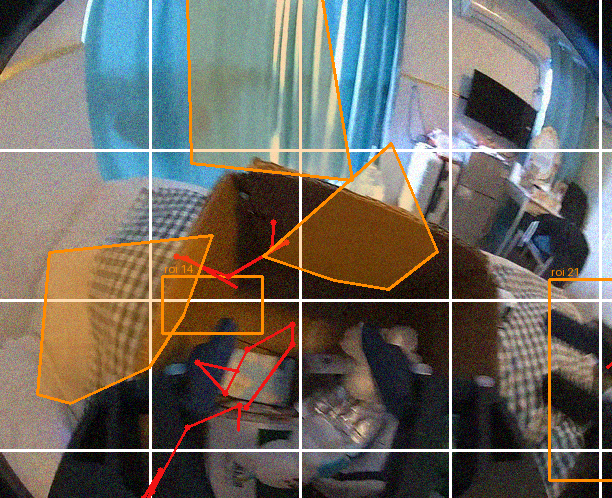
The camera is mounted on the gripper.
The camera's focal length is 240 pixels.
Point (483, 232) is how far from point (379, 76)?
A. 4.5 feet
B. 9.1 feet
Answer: A.
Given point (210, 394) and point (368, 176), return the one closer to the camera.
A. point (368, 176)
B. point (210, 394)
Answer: B.
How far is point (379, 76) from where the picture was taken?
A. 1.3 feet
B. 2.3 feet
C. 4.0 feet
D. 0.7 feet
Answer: C.
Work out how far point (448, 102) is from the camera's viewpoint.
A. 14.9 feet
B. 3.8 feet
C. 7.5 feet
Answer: B.
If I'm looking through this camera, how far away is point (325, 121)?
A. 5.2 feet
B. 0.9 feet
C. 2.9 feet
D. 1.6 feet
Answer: A.
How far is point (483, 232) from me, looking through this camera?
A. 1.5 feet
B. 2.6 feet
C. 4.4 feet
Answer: C.
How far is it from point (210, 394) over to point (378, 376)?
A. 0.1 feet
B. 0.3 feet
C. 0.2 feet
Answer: C.
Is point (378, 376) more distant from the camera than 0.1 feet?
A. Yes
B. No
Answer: A.
